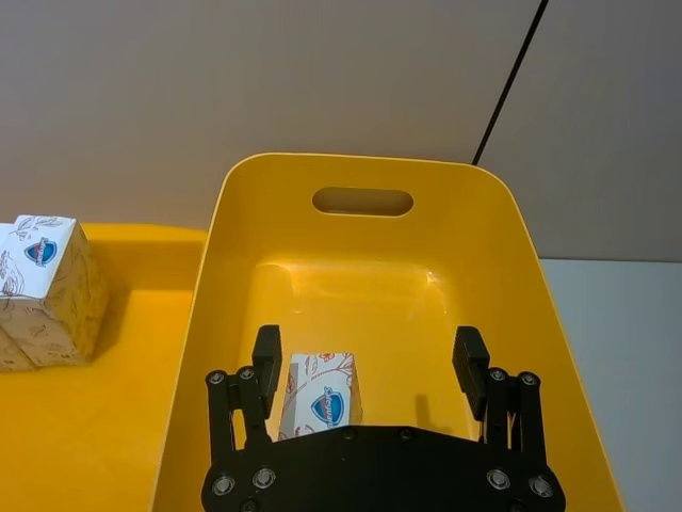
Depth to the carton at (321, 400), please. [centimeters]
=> 21.3
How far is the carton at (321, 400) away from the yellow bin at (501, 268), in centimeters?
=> 16.9
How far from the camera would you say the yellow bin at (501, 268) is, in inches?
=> 12.0
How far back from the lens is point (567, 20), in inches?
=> 9.1
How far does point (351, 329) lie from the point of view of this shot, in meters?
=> 0.353
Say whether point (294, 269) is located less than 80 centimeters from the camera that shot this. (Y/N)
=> Y
